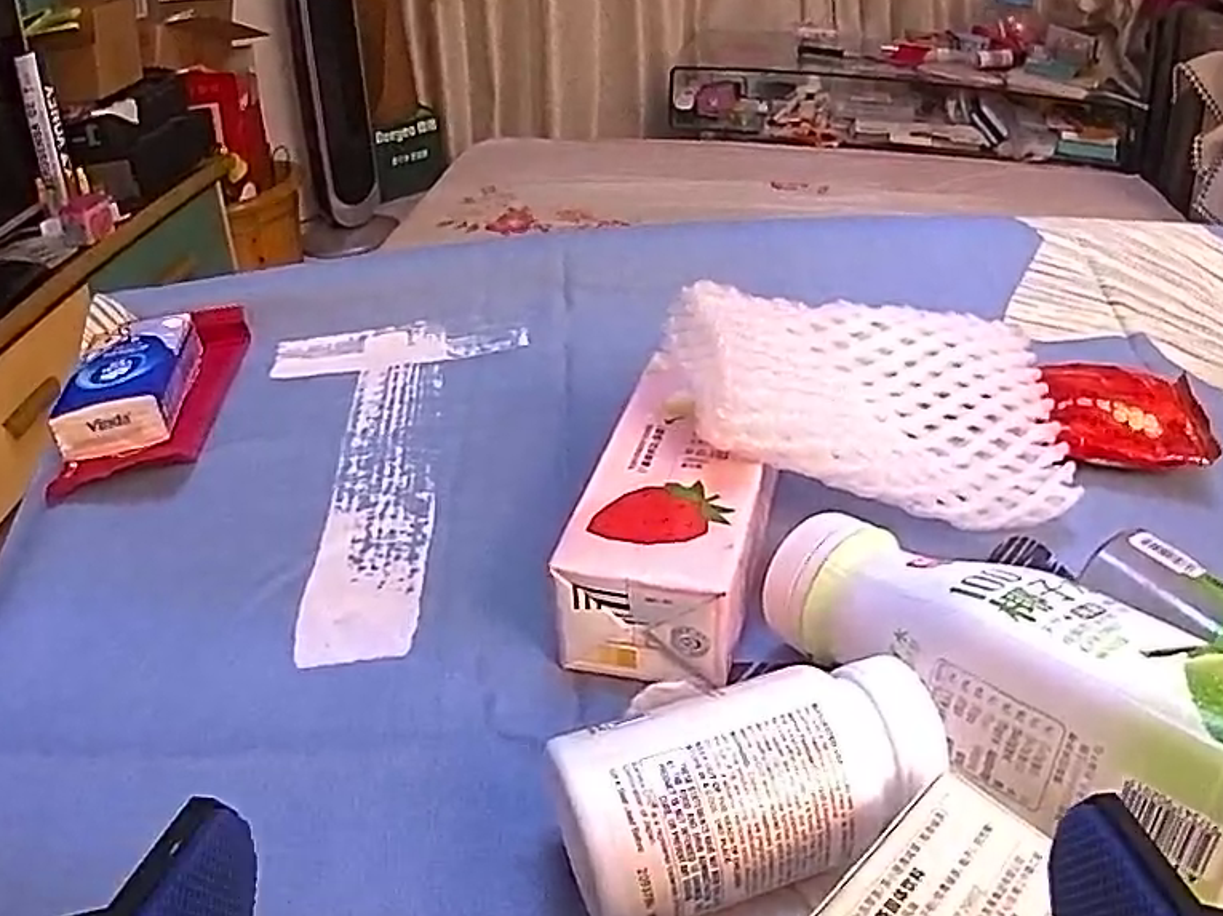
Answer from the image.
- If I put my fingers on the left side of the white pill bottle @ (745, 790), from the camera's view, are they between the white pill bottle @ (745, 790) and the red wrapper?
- No
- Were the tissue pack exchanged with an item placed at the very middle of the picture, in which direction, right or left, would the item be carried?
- Left
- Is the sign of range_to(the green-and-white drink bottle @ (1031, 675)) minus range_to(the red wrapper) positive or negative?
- Negative
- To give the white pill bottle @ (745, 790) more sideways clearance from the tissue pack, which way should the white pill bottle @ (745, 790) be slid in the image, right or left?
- Right
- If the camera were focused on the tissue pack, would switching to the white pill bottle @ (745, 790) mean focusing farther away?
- No
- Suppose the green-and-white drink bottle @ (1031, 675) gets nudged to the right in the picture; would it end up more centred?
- No
